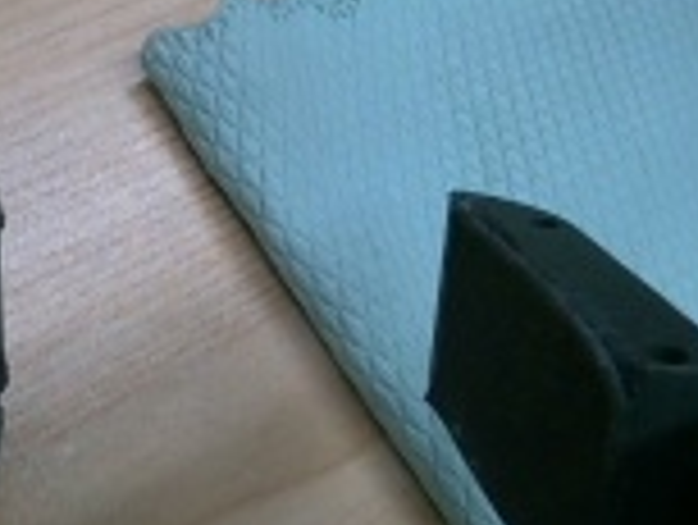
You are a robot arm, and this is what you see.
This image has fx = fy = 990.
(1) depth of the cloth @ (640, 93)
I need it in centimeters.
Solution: 17 cm or so.
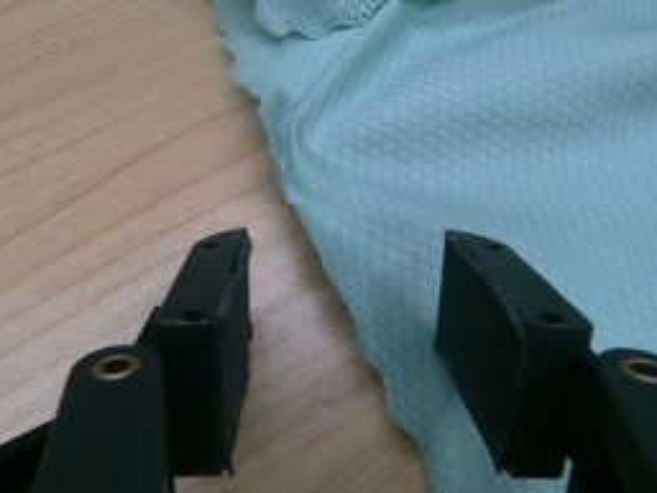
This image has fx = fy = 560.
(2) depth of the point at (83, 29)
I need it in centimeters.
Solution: 15 cm or so.
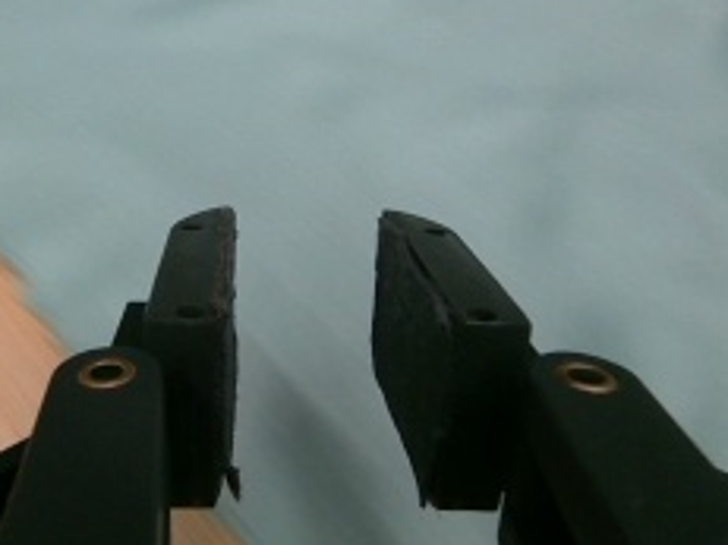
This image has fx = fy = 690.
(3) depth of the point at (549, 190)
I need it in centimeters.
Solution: 16 cm or so.
